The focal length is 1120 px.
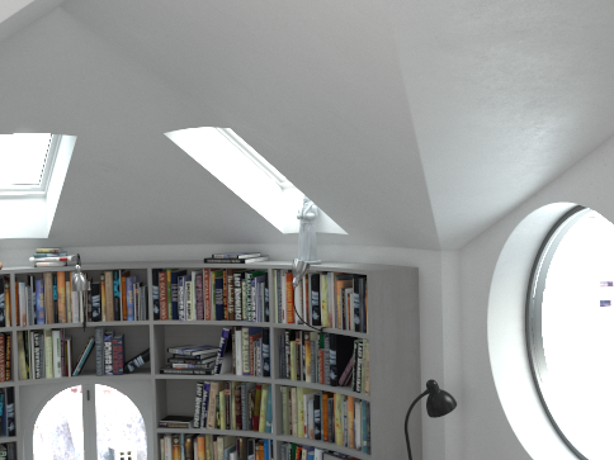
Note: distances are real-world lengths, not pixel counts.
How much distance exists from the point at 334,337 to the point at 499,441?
1.31 m

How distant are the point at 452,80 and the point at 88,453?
16.1ft

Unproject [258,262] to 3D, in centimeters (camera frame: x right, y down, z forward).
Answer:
(-33, 22, 764)

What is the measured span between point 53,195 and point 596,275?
90.0ft

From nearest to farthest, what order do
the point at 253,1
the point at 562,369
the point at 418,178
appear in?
the point at 253,1, the point at 418,178, the point at 562,369

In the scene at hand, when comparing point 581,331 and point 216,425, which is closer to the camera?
point 216,425

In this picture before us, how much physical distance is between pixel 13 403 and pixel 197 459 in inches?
52.1

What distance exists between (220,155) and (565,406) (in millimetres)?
17712

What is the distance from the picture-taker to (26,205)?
25.8ft

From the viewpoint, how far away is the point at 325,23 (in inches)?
167

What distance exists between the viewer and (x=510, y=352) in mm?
6524

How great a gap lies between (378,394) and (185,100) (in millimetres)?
2112

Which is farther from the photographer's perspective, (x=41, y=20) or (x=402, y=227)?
(x=402, y=227)

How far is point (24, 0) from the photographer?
337cm

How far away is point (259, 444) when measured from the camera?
25.0ft

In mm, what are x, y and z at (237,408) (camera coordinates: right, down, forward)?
(-475, 1227, 7708)

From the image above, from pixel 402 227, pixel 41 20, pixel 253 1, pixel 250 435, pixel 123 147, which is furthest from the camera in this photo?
pixel 250 435

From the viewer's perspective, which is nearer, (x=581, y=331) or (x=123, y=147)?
(x=123, y=147)

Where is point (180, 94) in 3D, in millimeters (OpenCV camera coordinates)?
(-709, -762, 6310)

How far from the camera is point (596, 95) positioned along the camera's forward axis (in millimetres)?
4893

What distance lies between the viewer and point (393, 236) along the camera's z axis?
6909 millimetres

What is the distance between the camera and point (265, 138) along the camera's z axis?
6.29m

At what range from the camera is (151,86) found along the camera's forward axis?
638cm
